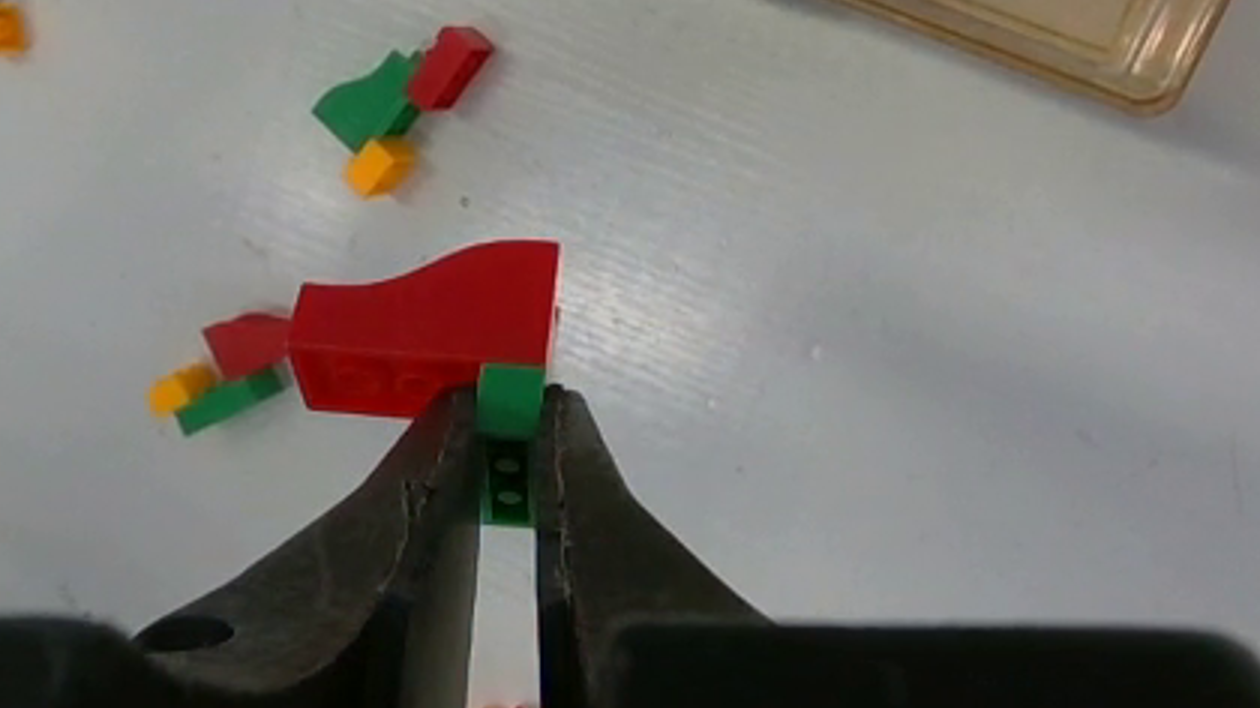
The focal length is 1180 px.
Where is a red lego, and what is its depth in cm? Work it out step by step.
Position in the image: (397, 340)
Edge pixels: (295, 366), (552, 306)
Apparent size = √((552 − 295)² + (366 − 306)²) = 264 px
Real size ≈ 3.3 cm
Depth = focal length × real size ÷ apparent size = 1180 × 3.3 ÷ 264 = 14.8 cm
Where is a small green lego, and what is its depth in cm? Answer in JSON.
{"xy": [511, 385], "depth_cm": 13.6}
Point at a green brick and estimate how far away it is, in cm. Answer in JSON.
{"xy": [238, 397], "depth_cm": 37.2}
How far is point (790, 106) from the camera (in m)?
0.310
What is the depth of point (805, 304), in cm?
31.7
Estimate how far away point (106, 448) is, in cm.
41.2
